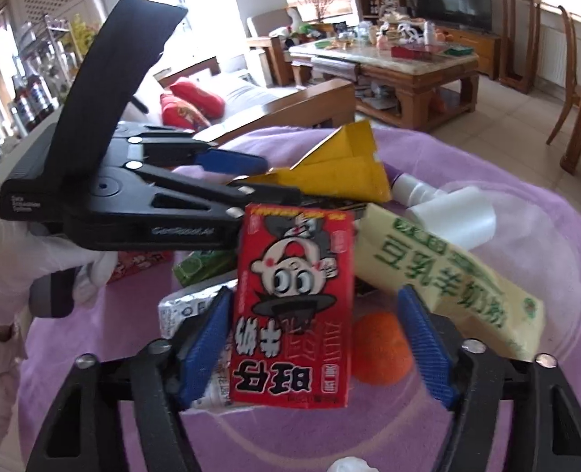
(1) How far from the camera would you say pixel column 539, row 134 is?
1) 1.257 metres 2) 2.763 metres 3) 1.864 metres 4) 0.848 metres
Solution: 1
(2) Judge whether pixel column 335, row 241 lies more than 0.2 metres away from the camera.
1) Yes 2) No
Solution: 2
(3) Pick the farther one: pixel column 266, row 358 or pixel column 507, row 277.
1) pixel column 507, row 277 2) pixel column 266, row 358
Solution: 1
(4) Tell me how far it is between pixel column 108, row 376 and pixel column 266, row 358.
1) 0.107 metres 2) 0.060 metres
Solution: 2
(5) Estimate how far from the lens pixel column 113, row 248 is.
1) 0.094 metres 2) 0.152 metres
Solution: 1
